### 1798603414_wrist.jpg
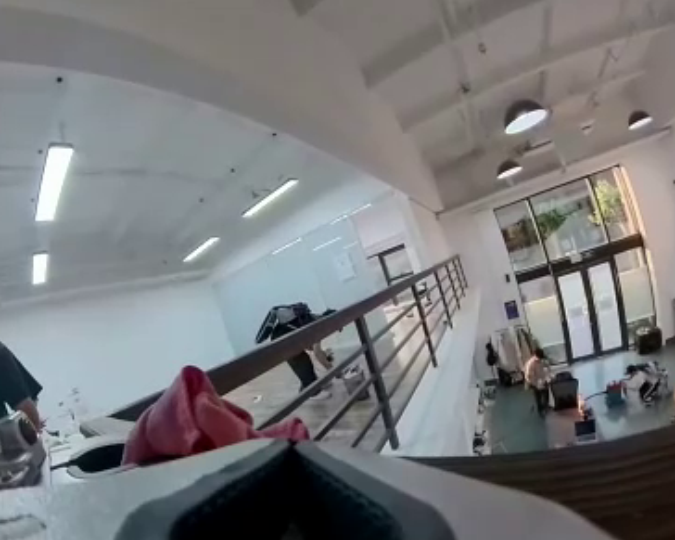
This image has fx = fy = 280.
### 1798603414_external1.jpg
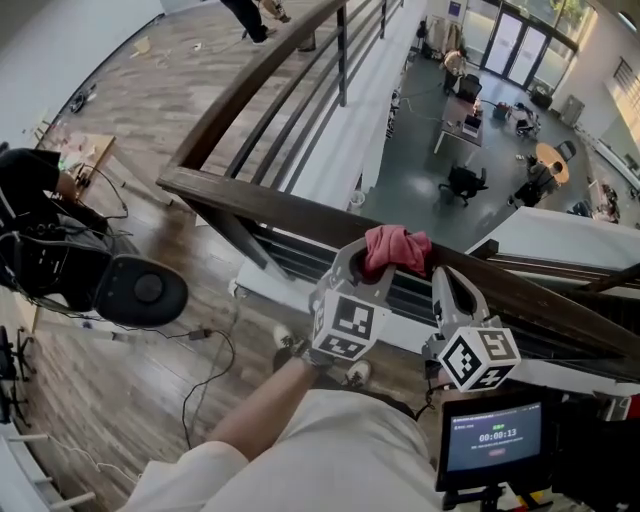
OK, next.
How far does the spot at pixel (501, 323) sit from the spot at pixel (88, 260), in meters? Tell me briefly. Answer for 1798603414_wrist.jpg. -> Somewhere around 9.35 m.
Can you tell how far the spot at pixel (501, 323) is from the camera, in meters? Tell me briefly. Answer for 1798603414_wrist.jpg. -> 6.49 m or so.
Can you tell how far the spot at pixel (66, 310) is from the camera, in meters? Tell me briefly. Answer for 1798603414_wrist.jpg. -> Maybe 3.78 m.
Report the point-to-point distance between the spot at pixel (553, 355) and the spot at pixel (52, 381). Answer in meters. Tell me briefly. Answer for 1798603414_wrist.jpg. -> About 10.96 m.
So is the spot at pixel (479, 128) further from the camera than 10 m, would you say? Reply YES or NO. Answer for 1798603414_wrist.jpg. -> NO
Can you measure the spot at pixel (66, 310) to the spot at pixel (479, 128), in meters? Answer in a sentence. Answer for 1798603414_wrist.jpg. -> It's about 8.96 m.
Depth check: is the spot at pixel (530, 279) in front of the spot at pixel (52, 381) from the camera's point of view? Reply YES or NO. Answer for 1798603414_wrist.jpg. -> NO
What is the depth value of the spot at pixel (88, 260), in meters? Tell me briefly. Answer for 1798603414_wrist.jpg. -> Somewhere near 4.25 m.
